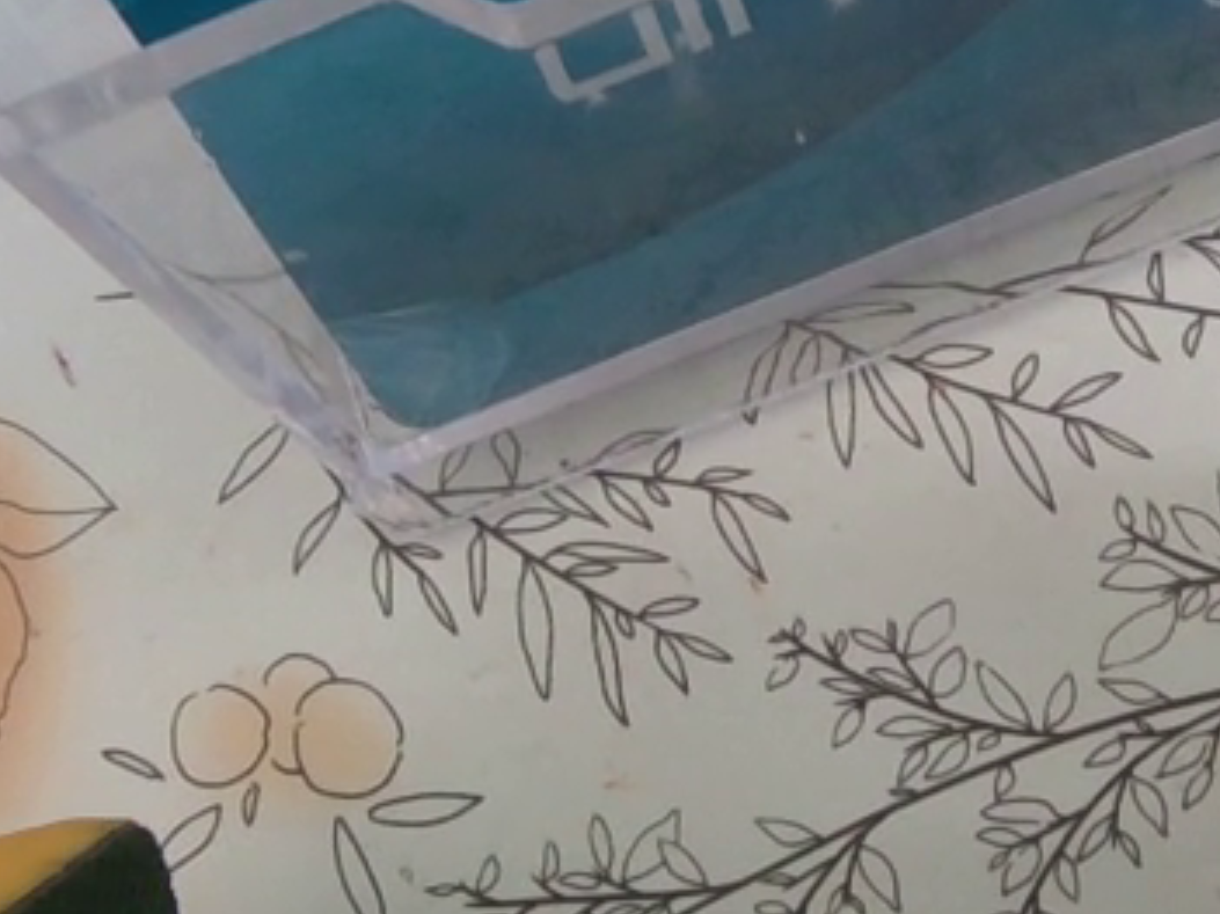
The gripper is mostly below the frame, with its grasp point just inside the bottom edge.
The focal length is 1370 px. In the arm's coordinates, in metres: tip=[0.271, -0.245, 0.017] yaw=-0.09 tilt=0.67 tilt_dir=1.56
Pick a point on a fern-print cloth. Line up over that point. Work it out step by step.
Fern-print cloth: at (825, 804)
Where the gripper would land: (834, 863)
Gap right in the image ~ 0.000 m
Gap up in the image ~ 0.004 m
Image right, in the arm's axes = (cos(yaw), sin(yaw)) = (cos(-0.09), sin(-0.09)) = (0.996, -0.090)
Image up, in the arm's axes = (-sin(yaw), cos(yaw)) = (0.090, 0.996)
Move = gap right * image right + gap up * image up = 0.000 * (0.996, -0.090) + 0.004 * (0.090, 0.996) = (0.000, 0.004) m
New position = tip + move = (0.271, -0.245) + (0.000, 0.004) = (0.271, -0.241) m
Distance to move = sqrt(0.000**2 + 0.004**2) = 0.004 m
Lined up before the move (within 0.02 m)? 0.004 < 0.02, so yes
